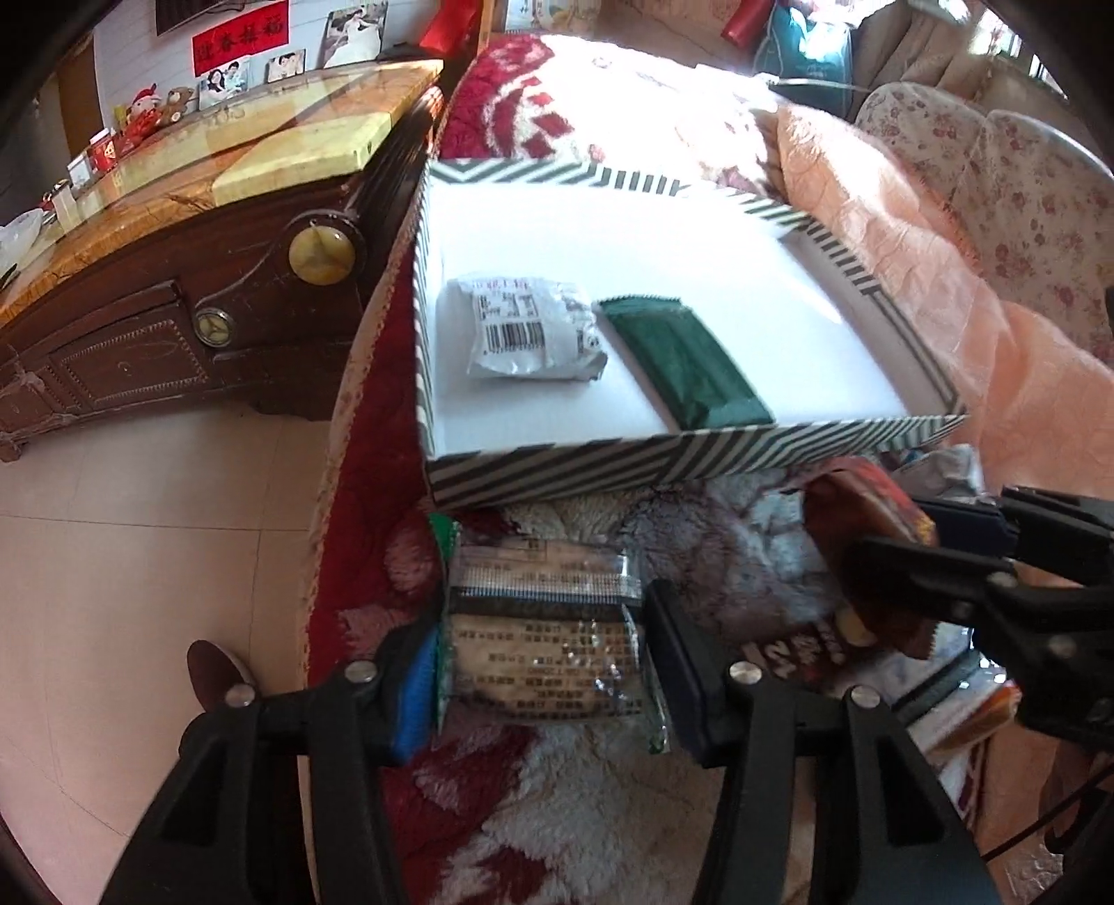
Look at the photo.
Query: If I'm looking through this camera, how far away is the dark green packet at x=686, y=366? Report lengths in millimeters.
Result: About 178 millimeters.
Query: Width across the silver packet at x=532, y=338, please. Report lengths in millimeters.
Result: About 50 millimeters.
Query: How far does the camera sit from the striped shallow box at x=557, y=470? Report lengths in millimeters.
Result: About 128 millimeters.
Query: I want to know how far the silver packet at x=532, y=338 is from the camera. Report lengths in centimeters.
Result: About 15.7 centimeters.
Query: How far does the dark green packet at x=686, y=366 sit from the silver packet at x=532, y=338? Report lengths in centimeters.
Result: About 7.0 centimeters.
